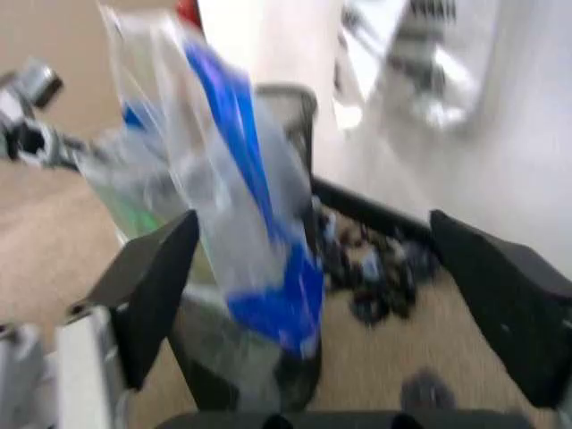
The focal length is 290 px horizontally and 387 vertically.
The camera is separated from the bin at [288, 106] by 35 centimetres.
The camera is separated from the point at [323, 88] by 58 centimetres.
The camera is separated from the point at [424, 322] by 43 centimetres.
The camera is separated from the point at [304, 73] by 61 centimetres.
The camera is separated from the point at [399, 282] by 48 centimetres.
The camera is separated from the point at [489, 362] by 37 centimetres.
